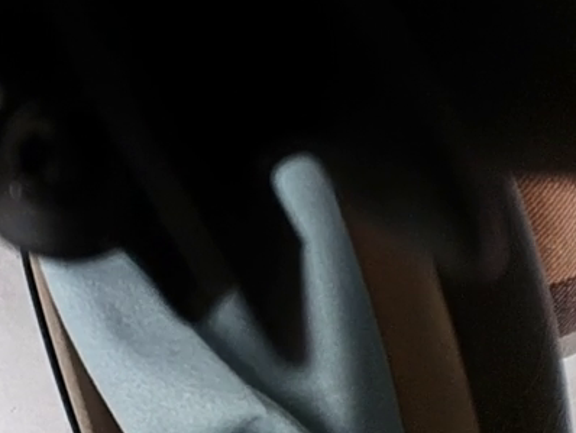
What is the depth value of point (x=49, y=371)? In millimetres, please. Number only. 108
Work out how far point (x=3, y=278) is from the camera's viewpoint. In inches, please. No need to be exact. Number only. 4
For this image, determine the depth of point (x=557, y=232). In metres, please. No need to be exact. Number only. 0.11
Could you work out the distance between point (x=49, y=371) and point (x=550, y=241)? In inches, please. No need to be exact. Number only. 5
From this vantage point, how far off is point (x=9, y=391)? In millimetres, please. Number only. 104
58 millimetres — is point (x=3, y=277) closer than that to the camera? No.
